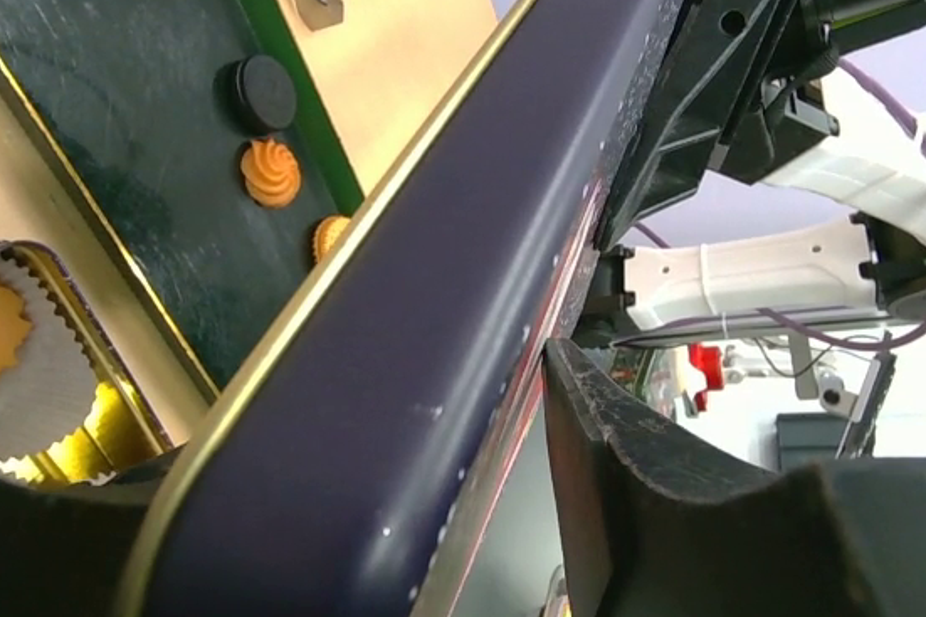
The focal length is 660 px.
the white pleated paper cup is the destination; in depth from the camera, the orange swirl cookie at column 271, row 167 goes closer
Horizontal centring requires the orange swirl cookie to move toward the right.
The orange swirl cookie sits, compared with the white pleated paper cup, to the right in the photo.
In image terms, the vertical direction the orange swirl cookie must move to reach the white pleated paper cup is down.
